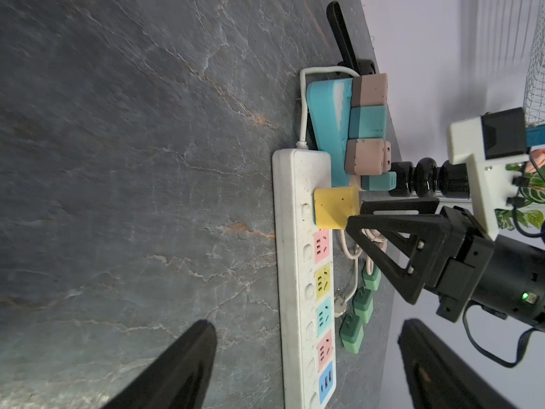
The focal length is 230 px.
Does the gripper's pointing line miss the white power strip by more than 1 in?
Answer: Nope.
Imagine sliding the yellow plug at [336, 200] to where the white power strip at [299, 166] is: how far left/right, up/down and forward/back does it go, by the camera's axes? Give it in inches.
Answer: 1.5 left, 1.3 up, 0.2 back
